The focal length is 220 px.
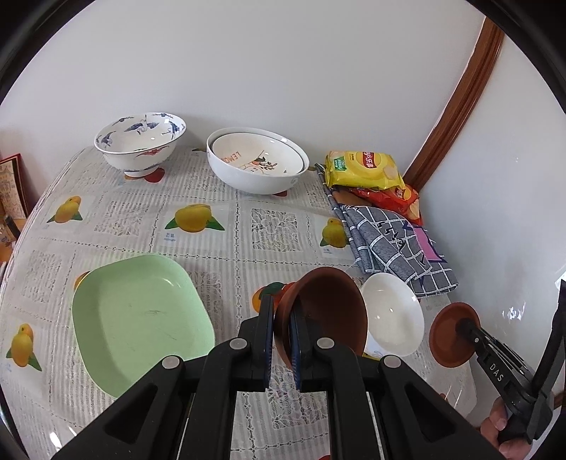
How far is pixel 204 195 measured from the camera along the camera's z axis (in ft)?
1.15

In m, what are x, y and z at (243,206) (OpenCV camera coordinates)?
(-0.058, -0.065, 0.351)

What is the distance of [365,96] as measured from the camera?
0.41 m

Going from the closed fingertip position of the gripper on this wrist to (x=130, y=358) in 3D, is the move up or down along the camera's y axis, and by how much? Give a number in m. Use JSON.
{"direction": "down", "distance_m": 0.079}

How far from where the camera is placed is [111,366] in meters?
0.14

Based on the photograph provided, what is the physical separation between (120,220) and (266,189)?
0.24 m

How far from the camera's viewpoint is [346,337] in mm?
129

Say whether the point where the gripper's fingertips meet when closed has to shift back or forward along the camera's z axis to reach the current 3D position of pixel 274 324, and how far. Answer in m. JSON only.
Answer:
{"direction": "back", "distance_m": 0.023}

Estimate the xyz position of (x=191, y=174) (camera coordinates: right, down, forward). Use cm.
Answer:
(-16.6, -13.5, 37.4)

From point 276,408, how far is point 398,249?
34.8cm

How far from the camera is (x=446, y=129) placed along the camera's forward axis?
44.3cm

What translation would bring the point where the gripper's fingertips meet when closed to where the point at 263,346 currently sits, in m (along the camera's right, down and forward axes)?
(-0.006, 0.004, -0.053)

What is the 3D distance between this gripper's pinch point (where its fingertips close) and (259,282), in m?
0.15

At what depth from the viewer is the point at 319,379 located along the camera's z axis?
65mm

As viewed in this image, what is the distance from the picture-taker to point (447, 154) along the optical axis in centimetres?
48.5

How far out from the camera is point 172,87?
0.33m

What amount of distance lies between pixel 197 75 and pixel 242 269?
0.40 meters

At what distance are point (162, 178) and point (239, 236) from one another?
0.628 ft

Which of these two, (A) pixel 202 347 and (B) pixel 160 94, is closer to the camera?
(A) pixel 202 347

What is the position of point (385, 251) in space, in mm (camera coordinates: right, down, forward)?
(168, 9, 315)

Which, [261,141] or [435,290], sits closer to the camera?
[435,290]

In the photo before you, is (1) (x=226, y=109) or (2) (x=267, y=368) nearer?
(2) (x=267, y=368)

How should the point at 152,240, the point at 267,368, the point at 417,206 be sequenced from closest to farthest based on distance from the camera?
1. the point at 267,368
2. the point at 152,240
3. the point at 417,206

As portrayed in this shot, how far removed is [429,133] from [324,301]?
2.283 feet

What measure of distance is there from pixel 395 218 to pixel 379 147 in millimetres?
267

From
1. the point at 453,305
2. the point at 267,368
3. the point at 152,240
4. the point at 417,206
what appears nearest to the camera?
the point at 267,368

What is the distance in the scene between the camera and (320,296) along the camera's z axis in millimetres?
137
